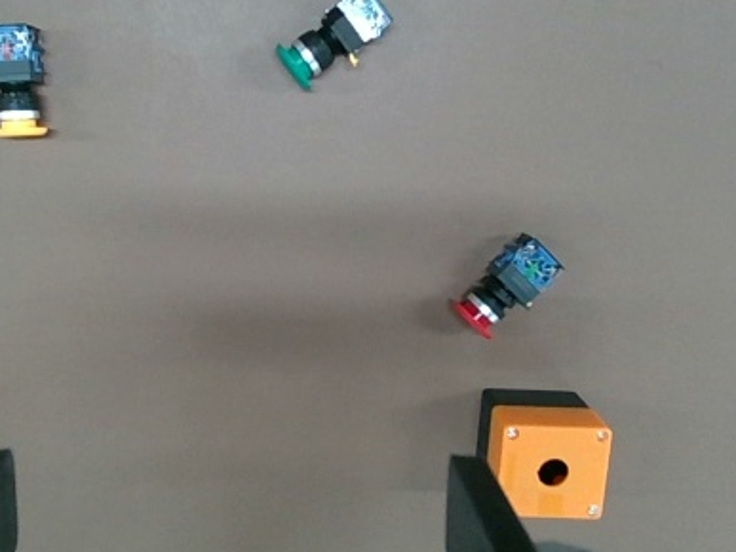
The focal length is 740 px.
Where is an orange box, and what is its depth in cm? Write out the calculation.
Pixel: (544, 446)
Opposite edges: (542, 517), (547, 392)
Size in the image = √((547 - 542)² + (517 - 392)²) = 125 px
Actual size ≈ 9.1 cm
Distance = focal length × actual size / size in the image = 740 × 9.1 / 125 = 53.9 cm
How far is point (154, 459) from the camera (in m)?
0.590
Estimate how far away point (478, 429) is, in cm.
58.4
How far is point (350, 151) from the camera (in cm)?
54.5
